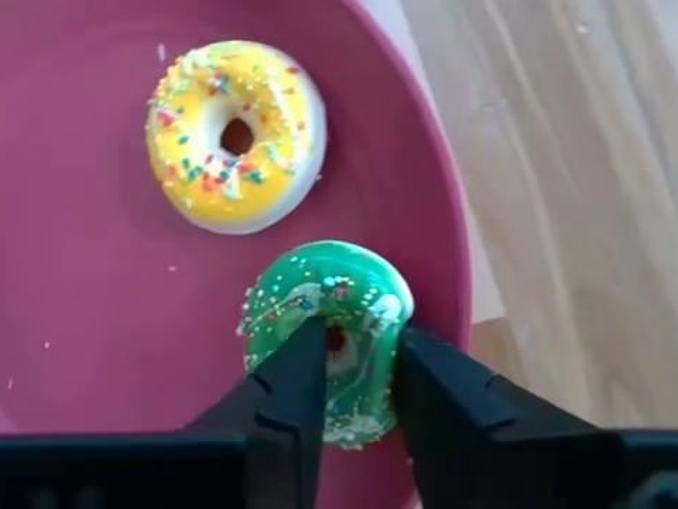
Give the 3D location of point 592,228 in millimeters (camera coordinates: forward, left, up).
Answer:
(112, -60, 6)

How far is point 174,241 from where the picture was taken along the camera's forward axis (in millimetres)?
135

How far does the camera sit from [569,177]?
11.3 centimetres

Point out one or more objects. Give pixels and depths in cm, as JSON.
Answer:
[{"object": "tiny green sprinkled donut", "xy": [331, 320], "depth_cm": 9.9}]

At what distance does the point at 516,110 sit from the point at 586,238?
3.5cm

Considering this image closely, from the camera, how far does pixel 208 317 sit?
133 millimetres

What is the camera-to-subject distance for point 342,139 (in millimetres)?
119

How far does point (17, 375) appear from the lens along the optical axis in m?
0.15

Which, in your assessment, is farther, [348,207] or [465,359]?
[348,207]

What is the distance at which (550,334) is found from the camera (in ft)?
0.38

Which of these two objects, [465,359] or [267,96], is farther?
[267,96]

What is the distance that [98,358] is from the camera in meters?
0.14

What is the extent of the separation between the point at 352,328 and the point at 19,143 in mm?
130

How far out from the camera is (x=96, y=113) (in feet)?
0.46

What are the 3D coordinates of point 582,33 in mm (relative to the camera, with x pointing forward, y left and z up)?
(112, -58, 53)

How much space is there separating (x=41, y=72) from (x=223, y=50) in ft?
0.24

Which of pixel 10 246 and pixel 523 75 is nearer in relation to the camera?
pixel 523 75

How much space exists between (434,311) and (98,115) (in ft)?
0.39
